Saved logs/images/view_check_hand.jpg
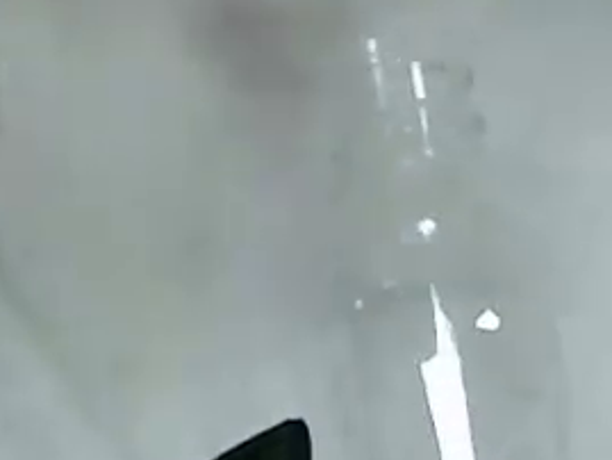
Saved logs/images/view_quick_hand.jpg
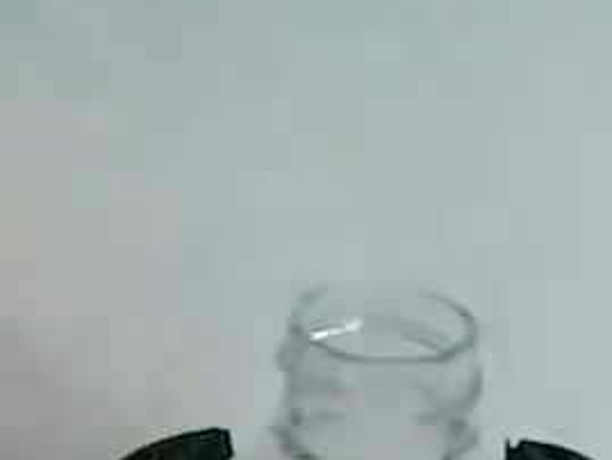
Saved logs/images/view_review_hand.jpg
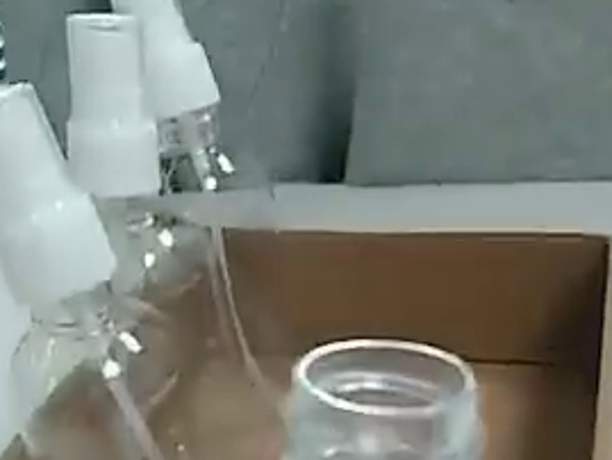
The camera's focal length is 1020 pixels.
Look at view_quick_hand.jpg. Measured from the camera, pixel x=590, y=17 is thirty-two centimetres away.
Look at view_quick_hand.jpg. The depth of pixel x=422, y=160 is twenty-nine centimetres.
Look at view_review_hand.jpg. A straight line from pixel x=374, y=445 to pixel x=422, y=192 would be thirty-nine centimetres long.
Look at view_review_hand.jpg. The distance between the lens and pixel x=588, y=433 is thirty-two centimetres.
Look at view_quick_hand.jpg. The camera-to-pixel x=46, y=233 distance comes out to twenty-seven centimetres.
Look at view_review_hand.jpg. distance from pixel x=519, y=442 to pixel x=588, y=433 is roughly two centimetres
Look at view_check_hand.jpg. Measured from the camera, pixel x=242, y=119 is sixteen centimetres away.
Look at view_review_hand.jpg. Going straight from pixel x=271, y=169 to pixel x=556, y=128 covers fifteen centimetres.
